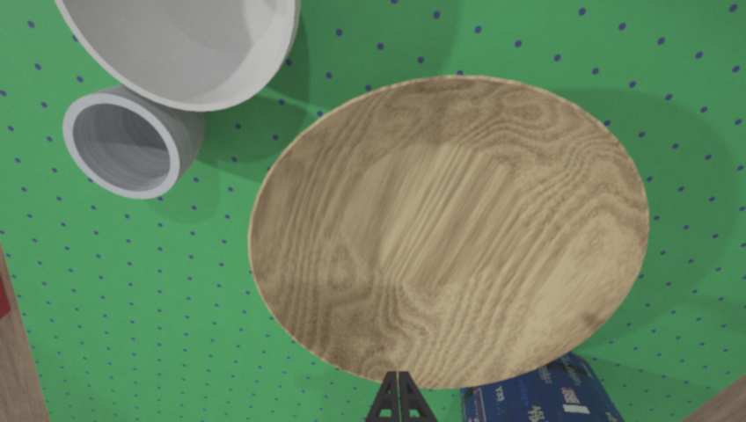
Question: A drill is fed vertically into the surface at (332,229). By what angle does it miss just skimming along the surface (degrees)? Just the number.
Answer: 55

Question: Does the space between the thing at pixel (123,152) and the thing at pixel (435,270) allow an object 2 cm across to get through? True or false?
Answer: True

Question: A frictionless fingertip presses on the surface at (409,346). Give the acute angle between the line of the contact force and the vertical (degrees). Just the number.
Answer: 47

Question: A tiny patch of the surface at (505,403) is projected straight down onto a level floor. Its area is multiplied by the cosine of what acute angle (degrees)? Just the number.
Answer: 85

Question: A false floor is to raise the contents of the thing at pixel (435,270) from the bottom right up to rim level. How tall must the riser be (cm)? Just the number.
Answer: 4

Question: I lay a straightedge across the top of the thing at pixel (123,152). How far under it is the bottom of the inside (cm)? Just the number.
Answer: 4

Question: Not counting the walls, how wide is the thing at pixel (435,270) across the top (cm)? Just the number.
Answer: 18

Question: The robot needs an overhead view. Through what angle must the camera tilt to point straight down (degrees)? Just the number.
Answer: 32

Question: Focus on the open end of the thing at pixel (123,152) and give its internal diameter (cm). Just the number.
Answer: 4

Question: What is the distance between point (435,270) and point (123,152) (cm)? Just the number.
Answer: 18

